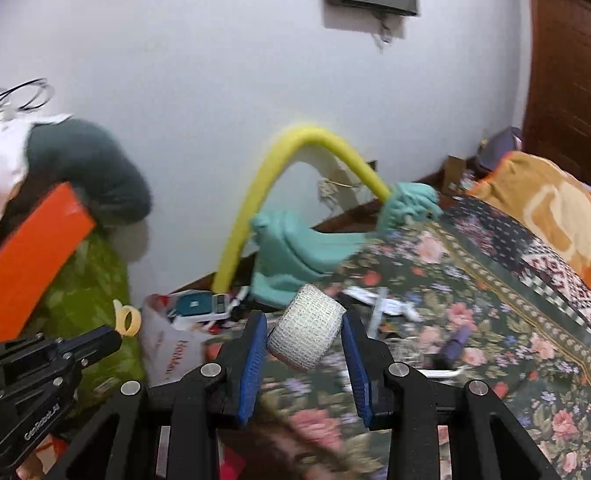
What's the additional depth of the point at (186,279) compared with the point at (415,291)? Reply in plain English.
That's about 60.5 cm.
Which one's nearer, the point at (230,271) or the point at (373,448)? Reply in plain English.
The point at (373,448) is the nearer one.
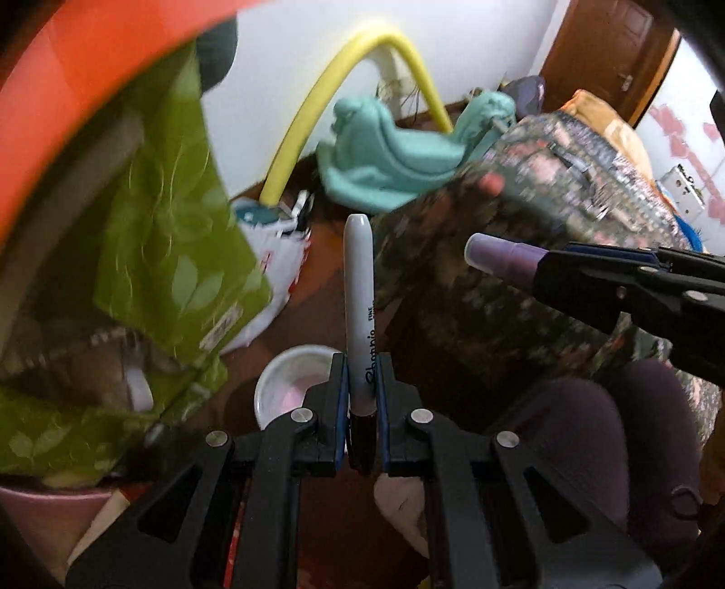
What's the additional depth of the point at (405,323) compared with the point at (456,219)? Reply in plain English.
That's about 25.7 cm.
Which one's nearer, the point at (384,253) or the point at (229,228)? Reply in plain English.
The point at (229,228) is the nearer one.
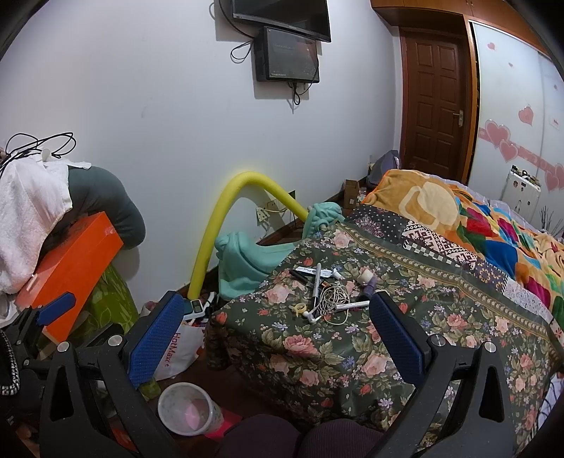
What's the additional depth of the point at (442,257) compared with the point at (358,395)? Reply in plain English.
That's about 18.9 cm.
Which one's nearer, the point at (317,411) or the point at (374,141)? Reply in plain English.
The point at (317,411) is the nearer one.
